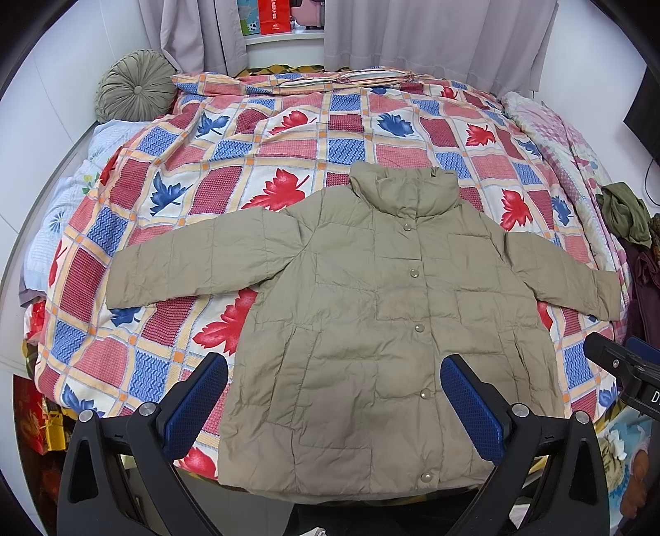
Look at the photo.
Distance of the spot at pixel (483, 410) from the lens in cm? Reply in plain English.
Around 6.9 centimetres.
Distance of the spot at pixel (288, 257) from the lens in cm? Reply in plain English.
Around 42.3 centimetres.
Distance of the spot at pixel (341, 361) from the lens in cm? Reply in plain English.
Around 34.6 centimetres.
Distance of the spot at pixel (149, 369) from the lens in cm? Reply in plain English.
Around 34.8 centimetres.
Distance of the spot at pixel (206, 444) from the lens in cm? Reply in plain English.
Around 29.7 centimetres.
Distance of the spot at pixel (231, 118) from the lens in cm? Reply in plain English.
Around 59.9 centimetres.
For the log: distance between the spot at pixel (336, 377) and the spot at pixel (149, 369) in cm? Reply in plain English.
Just about 33.2 centimetres.
Estimate the camera's range to the spot at pixel (336, 377). Answer in cm. Reply in plain English.
Somewhere near 33.4 centimetres.
